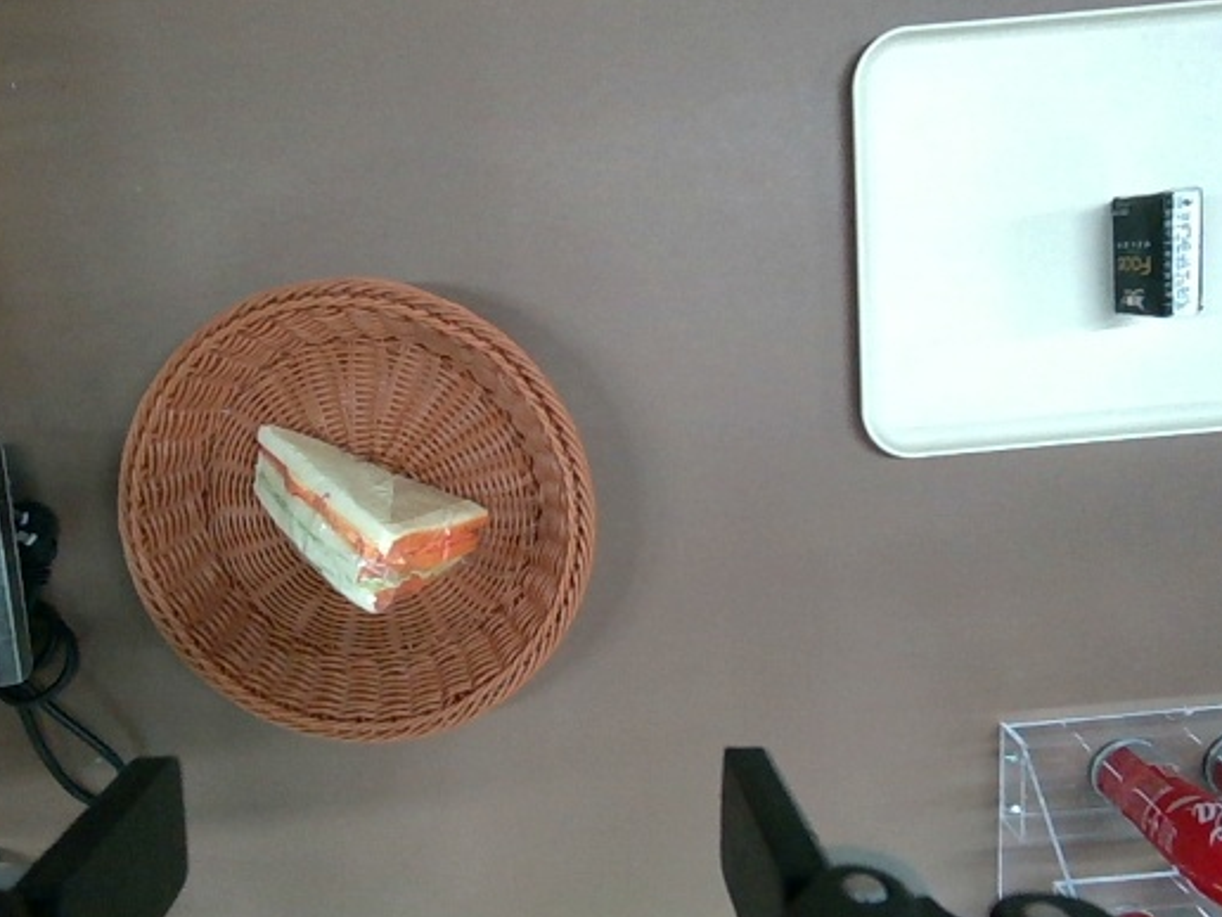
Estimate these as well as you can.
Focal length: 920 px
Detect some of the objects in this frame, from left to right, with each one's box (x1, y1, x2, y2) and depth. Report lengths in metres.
- brown wicker basket: [118, 280, 594, 742], 0.585 m
- sandwich: [256, 424, 488, 614], 0.490 m
- small black box: [1111, 187, 1203, 318], 0.534 m

